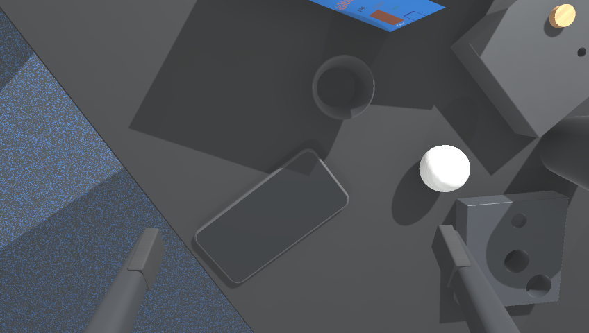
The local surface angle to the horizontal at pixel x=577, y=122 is 82 deg.
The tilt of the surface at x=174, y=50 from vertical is 90 deg.
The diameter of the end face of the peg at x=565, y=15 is 0.7 inches.
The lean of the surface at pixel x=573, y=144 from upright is 7 deg.
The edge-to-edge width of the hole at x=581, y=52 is 0.3 inches.
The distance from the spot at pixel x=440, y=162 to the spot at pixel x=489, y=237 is 4.0 inches.
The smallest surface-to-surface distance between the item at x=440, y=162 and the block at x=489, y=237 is 0.9 inches.
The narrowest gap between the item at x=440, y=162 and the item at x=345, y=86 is 3.0 inches.
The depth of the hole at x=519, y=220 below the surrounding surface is 0.2 inches.
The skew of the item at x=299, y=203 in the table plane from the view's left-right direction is 37 deg.
